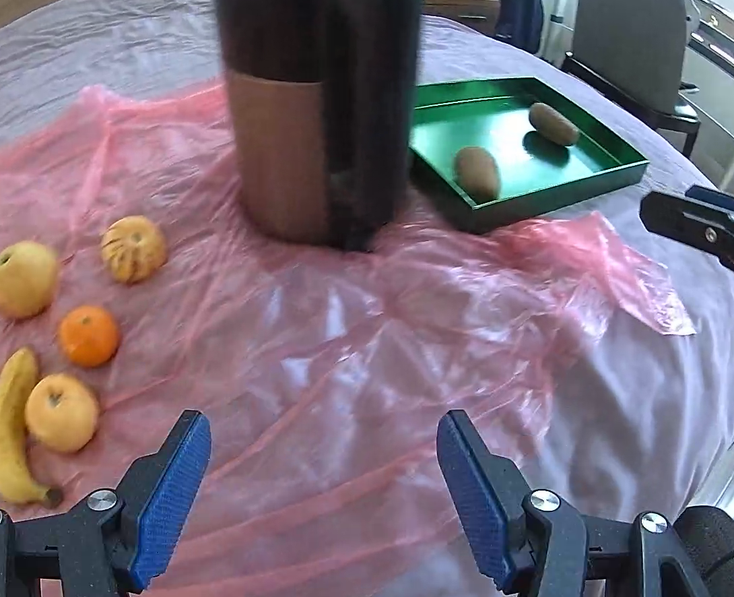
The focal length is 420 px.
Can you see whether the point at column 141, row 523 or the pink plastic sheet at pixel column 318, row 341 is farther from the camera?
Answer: Probably the pink plastic sheet at pixel column 318, row 341.
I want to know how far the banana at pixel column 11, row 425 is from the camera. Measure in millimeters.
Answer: Maybe 198 millimeters.
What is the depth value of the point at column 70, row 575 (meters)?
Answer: The point at column 70, row 575 sits about 0.04 meters away.
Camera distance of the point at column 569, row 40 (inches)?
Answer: Roughly 61 inches from the viewpoint.
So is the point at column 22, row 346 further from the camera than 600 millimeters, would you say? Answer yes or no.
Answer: no
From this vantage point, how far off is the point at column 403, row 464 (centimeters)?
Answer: It's 22 centimeters away.
